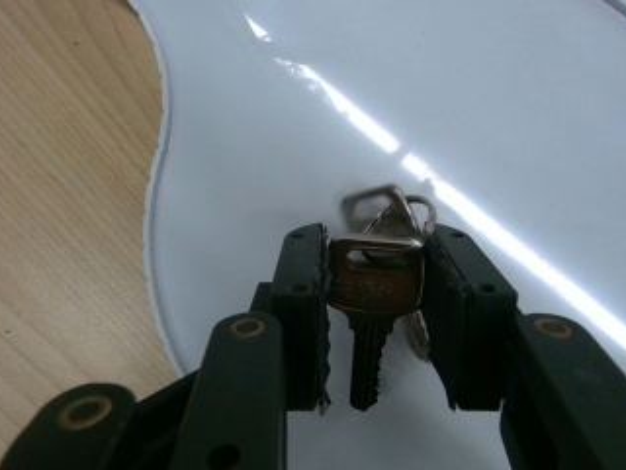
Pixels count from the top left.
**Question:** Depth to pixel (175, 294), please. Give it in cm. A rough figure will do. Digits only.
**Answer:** 13

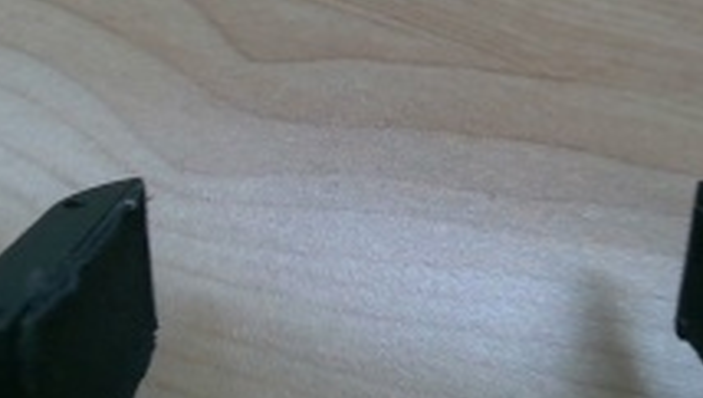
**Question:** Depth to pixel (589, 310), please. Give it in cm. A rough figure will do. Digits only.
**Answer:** 12

